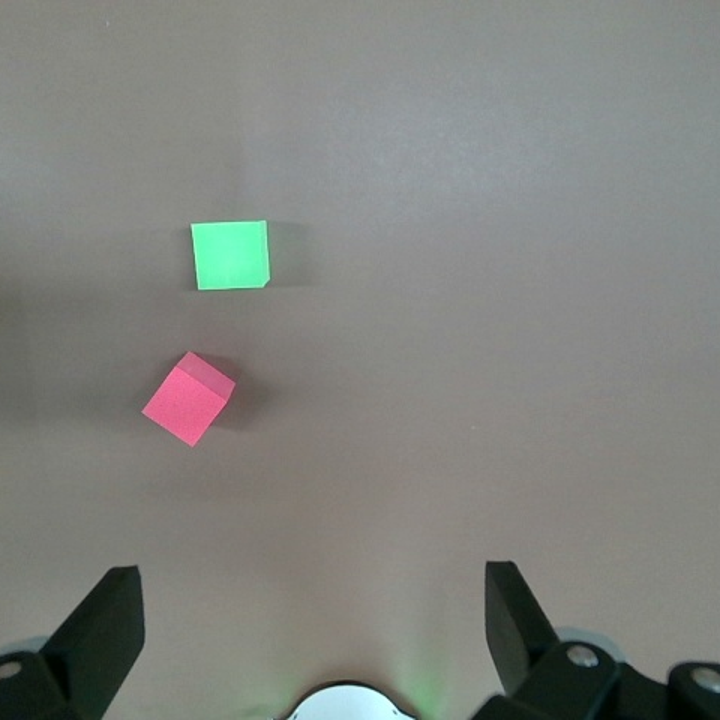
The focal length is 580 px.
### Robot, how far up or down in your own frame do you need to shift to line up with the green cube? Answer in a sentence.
The vertical component of the green cube's offset from the gripper axis, in the wrist image, is 11.8 centimeters up.

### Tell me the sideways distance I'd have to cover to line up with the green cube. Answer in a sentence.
Lining my fingers up with the green cube takes a sideways move of 9.6 centimeters to the left.

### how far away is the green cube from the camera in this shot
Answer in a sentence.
Judging by eye, the green cube is 52.7 centimeters from the camera.

